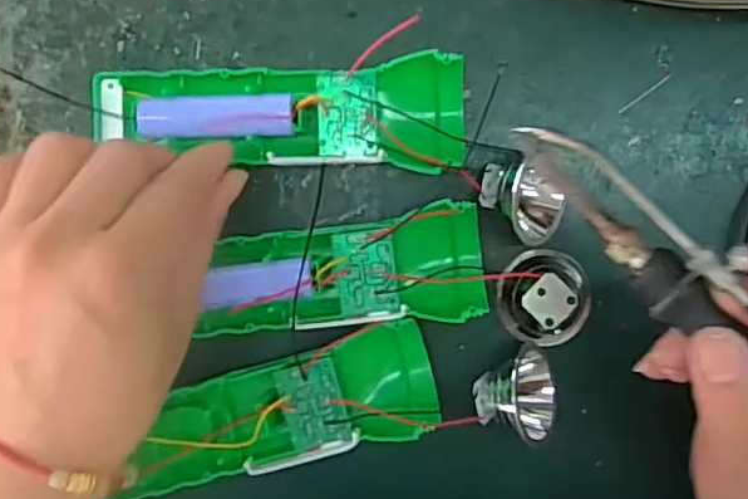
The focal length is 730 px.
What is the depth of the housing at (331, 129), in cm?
31.8
